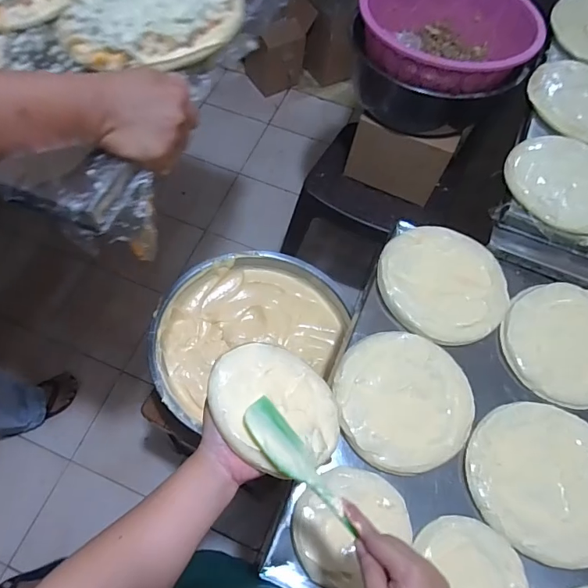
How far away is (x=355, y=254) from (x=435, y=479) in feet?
3.118

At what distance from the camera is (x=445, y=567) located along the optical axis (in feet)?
1.750

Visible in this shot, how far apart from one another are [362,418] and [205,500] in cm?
29.4

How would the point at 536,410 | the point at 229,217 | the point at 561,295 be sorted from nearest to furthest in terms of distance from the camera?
the point at 536,410
the point at 561,295
the point at 229,217

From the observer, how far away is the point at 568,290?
745mm

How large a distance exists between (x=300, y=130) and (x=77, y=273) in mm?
1042

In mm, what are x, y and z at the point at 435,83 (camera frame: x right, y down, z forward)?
(270, -408, 953)

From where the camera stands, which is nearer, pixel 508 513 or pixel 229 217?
pixel 508 513

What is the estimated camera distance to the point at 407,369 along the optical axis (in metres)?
0.641

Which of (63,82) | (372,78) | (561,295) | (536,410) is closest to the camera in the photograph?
(63,82)

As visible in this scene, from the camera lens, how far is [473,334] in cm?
70.6

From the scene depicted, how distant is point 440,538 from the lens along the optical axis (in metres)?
0.551

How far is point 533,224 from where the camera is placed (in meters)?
0.760

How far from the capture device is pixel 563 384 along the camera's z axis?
684mm

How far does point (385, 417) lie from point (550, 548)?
25.3 centimetres

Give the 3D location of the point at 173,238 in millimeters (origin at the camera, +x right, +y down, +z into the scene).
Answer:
(-472, -209, 1699)

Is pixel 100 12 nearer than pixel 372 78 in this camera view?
Yes

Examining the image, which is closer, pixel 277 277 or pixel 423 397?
pixel 423 397

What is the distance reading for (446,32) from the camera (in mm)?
1132

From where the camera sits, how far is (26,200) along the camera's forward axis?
406 millimetres

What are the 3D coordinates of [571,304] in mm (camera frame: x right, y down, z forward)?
(417, 21, 723)

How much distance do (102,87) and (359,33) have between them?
0.785 metres

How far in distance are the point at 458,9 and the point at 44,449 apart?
1.536 metres
